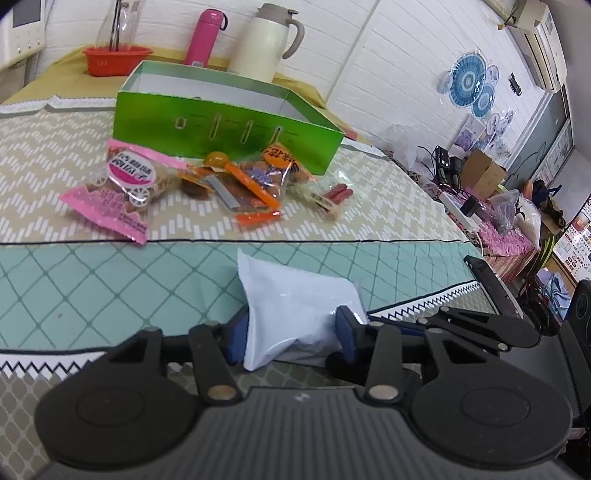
Question: How far away does the point at 454,144 sit from the point where this was shot?
[A] 0.61 m [B] 1.31 m [C] 0.28 m [D] 0.13 m
Answer: B

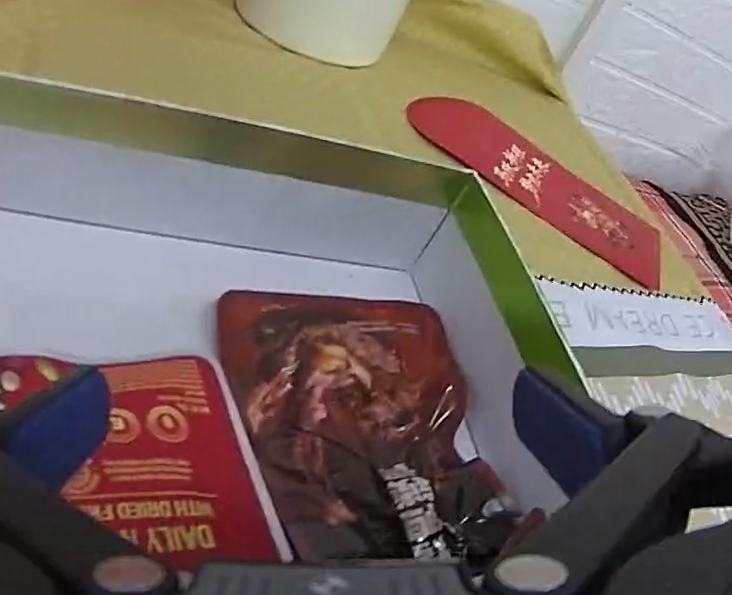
Question: How far away does the point at 444,250 sit from the point where this was shot?
[A] 0.33 m [B] 0.16 m
Answer: A

